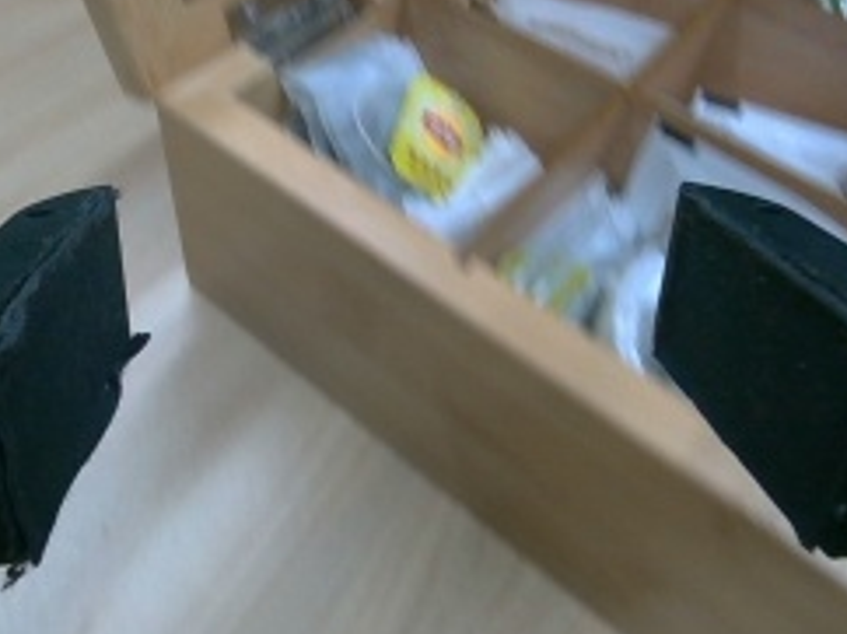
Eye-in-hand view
**Question:** Would the yellow-labelled sachet @ (439, 131) make it through a 0.04 m-wide passage? Yes or no?
**Answer:** Yes.

**Question:** Give me the range from the camera to the hinge @ (299, 8). Round it.
**Answer:** 0.20 m from the camera.

**Question:** Need depth of the yellow-labelled sachet @ (439, 131) from the camera. Round it.
**Answer:** Somewhere near 0.20 m.

